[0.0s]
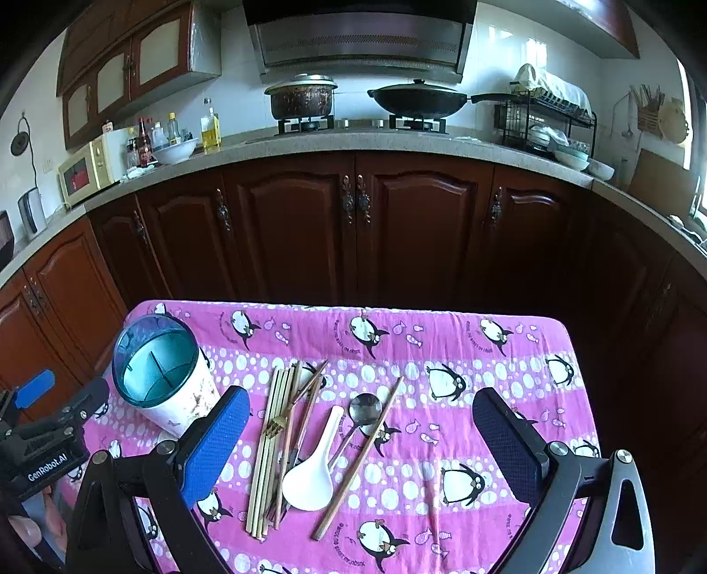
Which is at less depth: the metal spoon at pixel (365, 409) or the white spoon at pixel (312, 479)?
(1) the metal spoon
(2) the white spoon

2

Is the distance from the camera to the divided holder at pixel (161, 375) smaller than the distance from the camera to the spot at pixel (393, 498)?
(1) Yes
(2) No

2

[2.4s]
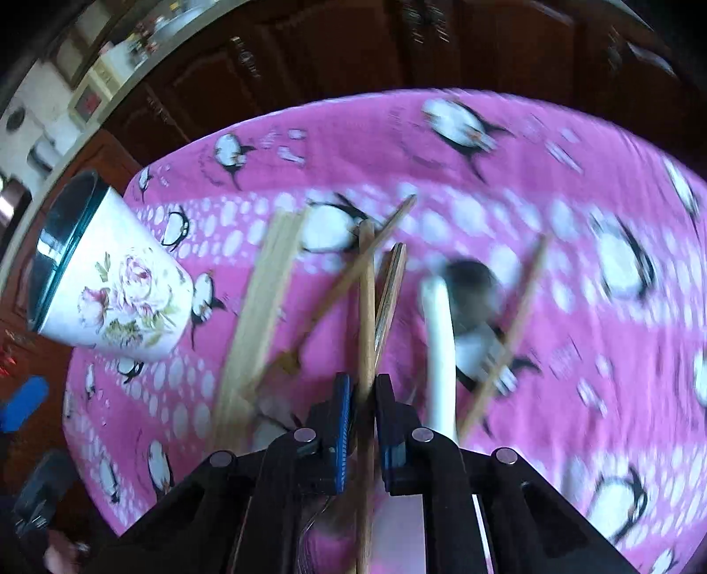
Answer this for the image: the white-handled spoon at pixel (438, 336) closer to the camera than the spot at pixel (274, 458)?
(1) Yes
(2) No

2

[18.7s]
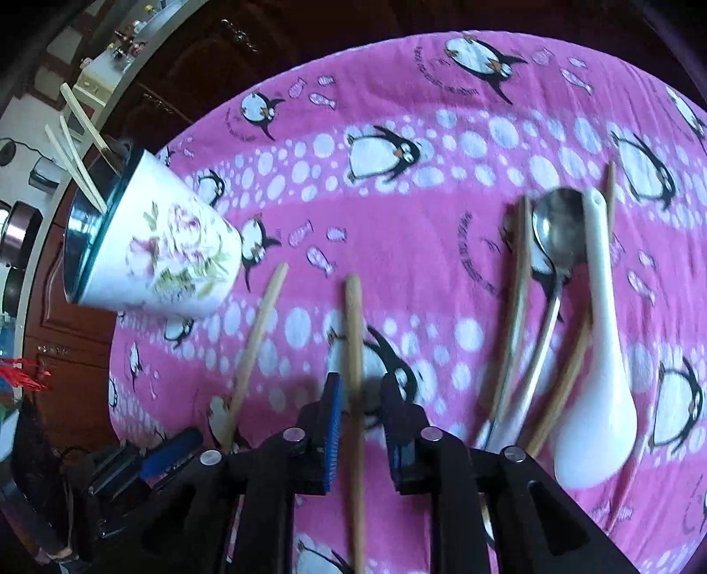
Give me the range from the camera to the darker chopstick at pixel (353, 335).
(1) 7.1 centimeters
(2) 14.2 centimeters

2

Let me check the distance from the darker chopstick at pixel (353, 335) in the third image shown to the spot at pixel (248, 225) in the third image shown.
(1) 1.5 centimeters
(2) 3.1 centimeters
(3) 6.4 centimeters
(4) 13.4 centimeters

4

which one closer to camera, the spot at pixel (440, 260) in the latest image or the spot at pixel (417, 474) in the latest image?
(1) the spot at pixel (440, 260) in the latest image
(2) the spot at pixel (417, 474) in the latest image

2

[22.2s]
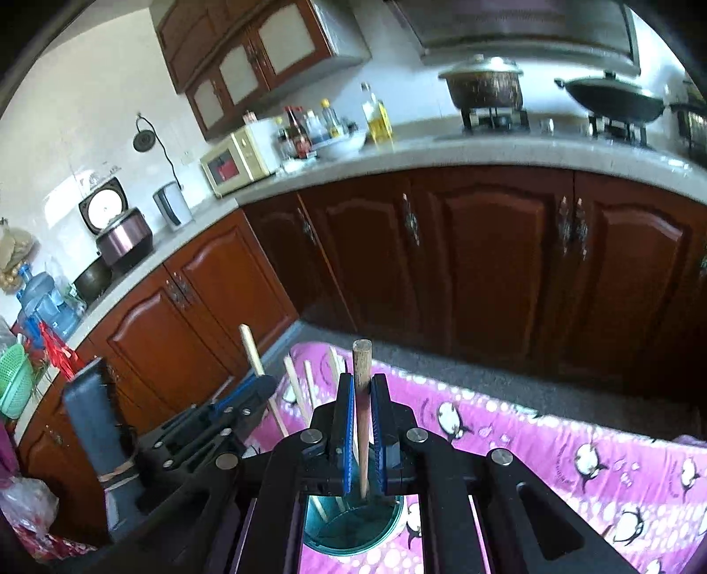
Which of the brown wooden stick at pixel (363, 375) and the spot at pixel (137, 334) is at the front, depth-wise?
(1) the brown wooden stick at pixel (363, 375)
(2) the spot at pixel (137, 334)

1

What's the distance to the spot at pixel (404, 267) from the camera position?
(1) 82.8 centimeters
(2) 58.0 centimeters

1

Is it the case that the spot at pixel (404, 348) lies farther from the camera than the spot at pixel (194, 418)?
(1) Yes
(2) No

1

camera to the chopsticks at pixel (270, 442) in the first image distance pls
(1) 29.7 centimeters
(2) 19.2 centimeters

1

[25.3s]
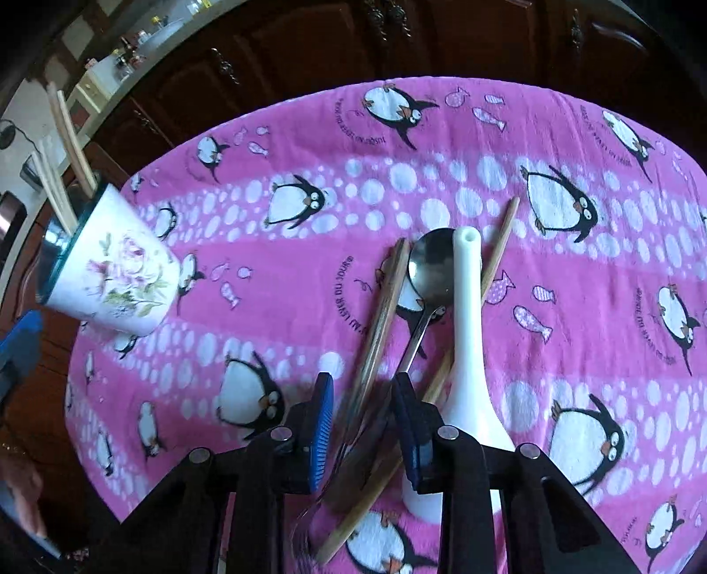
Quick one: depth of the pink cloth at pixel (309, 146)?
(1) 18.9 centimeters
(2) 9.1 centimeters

1

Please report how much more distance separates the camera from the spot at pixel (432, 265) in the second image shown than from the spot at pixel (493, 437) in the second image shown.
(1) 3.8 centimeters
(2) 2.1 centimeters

1

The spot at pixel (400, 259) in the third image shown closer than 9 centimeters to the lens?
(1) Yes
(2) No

2

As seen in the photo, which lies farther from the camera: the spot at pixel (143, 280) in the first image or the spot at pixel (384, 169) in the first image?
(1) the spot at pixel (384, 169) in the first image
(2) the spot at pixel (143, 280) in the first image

2

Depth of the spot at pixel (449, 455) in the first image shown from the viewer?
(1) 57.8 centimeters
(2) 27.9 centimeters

2

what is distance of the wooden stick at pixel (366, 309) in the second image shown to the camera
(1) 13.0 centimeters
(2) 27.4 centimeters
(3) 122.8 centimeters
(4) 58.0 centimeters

1

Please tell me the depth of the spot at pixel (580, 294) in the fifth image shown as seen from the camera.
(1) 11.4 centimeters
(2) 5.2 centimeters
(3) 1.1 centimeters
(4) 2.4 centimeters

1

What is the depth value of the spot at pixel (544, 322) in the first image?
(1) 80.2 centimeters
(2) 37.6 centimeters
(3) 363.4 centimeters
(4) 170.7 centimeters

2

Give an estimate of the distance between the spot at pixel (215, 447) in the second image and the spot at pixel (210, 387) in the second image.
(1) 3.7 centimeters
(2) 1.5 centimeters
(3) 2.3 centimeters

1

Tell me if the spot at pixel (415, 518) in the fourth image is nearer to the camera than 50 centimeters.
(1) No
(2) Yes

2

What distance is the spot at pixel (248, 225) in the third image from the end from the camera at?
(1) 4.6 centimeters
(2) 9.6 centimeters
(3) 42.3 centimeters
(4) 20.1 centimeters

4

